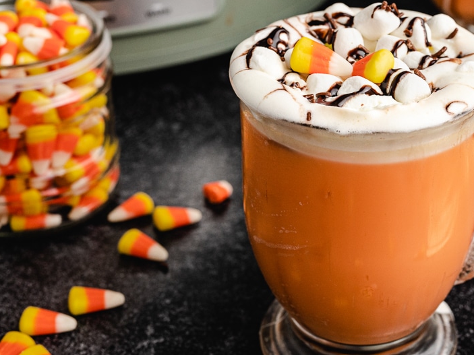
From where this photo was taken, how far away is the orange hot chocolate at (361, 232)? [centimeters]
Estimated at 42.9 cm.
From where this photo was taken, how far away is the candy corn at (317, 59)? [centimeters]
Estimated at 43.4 cm.
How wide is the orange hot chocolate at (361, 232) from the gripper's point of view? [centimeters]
It measures about 8.0 cm.
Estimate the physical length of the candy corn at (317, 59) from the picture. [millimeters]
I'd put the candy corn at (317, 59) at 22 mm.
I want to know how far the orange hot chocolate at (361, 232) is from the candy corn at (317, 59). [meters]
0.062 m
